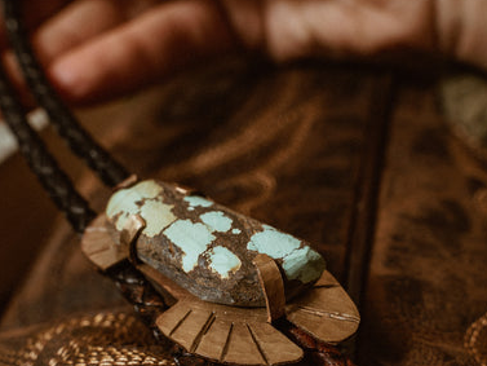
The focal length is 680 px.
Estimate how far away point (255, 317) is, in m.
0.124
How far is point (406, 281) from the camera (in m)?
0.160
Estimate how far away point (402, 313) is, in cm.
15.1
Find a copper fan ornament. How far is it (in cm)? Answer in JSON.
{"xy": [221, 274], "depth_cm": 12.1}
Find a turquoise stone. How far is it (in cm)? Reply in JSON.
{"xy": [207, 245], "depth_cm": 12.4}
